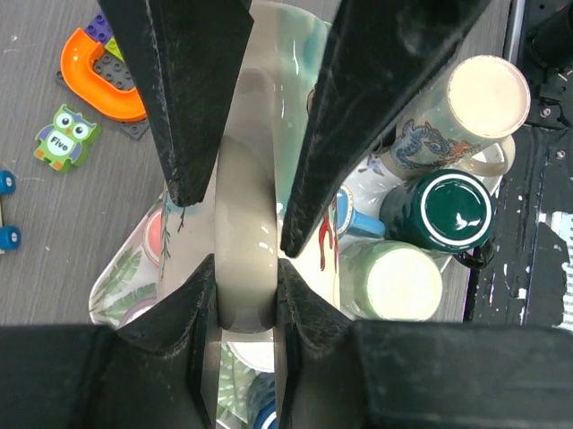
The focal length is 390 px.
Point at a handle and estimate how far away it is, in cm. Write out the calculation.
Position in the image: (245, 194)
Opposite edges: (246, 147), (246, 332)
Span in pixels = 332 − 147 = 185 px
Real span ≈ 6.0 cm
Depth = focal length × real span ÷ span in pixels = 390 × 6.0 ÷ 185 = 12.6 cm
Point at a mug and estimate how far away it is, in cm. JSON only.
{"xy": [465, 118], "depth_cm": 32.3}
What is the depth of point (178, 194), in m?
0.117
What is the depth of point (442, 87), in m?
0.330
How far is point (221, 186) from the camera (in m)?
0.123
